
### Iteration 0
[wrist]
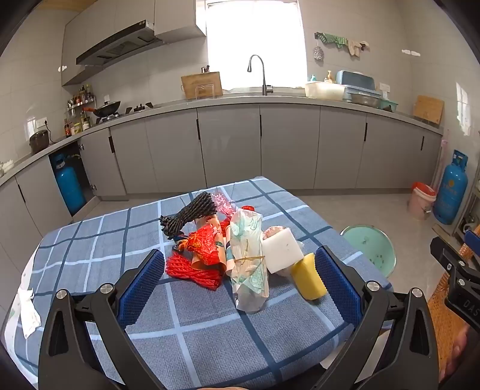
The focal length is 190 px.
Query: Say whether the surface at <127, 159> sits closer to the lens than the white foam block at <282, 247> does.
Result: no

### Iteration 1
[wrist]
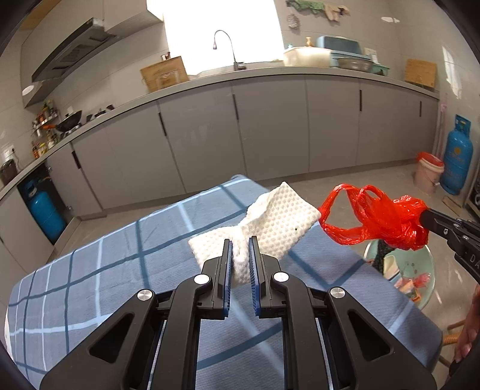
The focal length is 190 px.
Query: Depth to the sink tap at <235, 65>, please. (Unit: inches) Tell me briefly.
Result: 44.1 inches from the camera.
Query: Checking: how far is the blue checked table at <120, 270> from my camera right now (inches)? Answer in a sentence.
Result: Its depth is about 10.0 inches.
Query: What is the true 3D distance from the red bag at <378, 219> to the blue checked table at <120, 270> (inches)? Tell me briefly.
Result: ~14.4 inches
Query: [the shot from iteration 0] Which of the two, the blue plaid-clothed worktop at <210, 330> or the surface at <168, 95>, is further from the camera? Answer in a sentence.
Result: The surface at <168, 95> is more distant.
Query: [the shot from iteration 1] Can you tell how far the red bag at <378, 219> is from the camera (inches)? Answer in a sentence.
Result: It's 5.0 inches away.
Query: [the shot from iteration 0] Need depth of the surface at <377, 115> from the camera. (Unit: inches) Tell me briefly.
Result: 40.1 inches from the camera.
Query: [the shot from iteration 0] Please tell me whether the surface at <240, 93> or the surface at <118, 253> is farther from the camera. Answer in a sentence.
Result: I'd go with the surface at <240, 93>.
